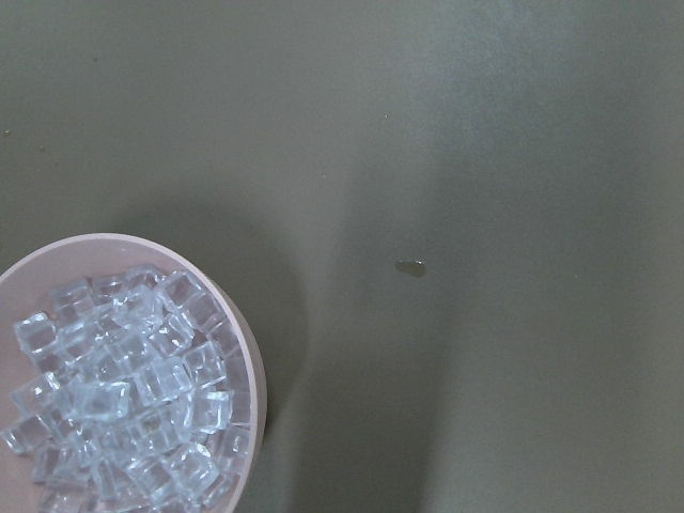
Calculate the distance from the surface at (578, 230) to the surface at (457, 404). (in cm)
roughly 14.5 centimetres

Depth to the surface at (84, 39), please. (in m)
Roughly 0.435 metres from the viewpoint.

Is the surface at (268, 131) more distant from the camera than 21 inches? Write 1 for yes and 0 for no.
0

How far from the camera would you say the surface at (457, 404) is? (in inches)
About 13.2 inches from the camera.

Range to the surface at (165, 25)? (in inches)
About 16.6 inches.

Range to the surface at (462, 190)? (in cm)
Estimated at 35.6 centimetres.

